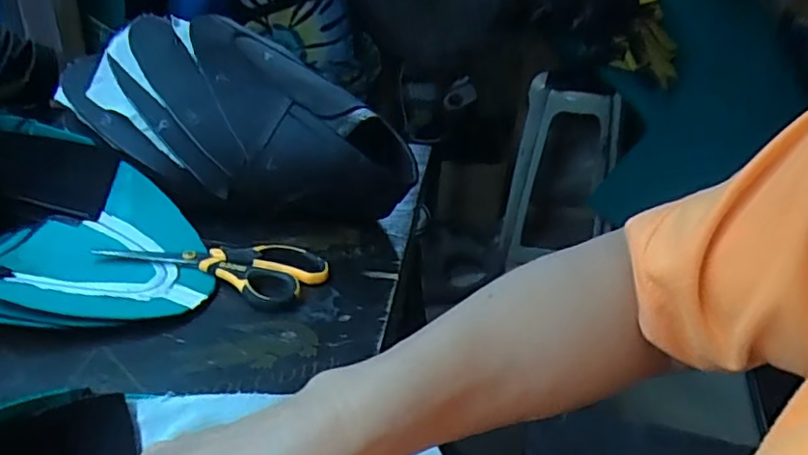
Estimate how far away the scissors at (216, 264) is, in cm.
54.9
